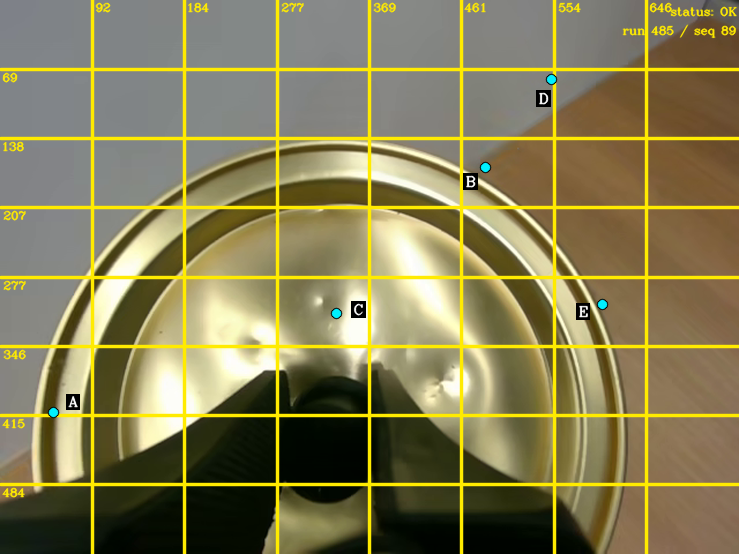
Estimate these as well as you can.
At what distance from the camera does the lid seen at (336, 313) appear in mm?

147

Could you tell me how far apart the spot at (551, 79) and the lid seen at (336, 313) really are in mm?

498

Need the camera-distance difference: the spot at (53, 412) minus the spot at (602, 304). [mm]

-321

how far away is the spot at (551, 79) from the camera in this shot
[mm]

523

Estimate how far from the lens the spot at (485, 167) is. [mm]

564

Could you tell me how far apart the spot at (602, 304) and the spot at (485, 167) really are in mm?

219

